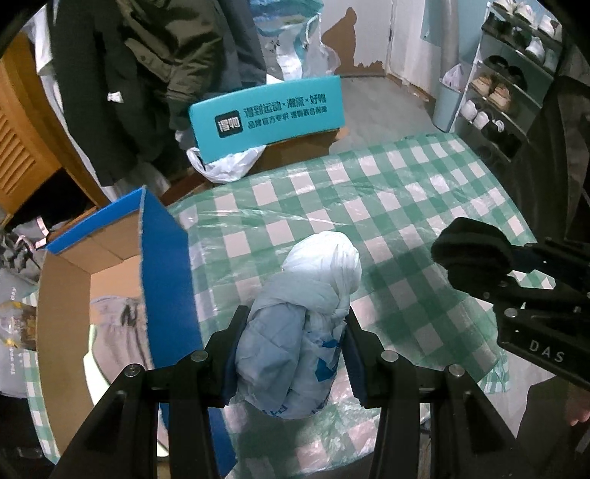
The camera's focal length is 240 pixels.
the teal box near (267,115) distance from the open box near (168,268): 0.381 m.
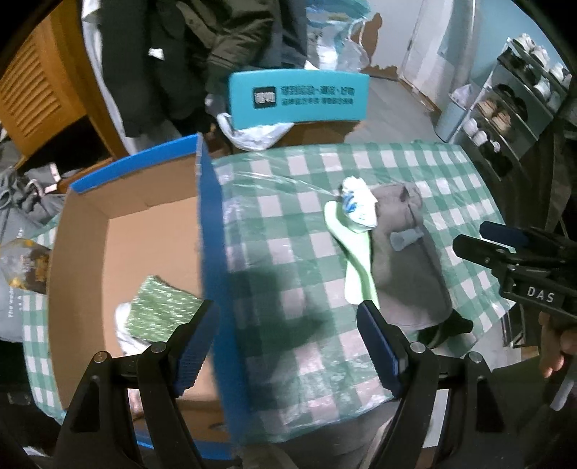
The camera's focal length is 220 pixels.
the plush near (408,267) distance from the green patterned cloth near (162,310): 0.303 m.
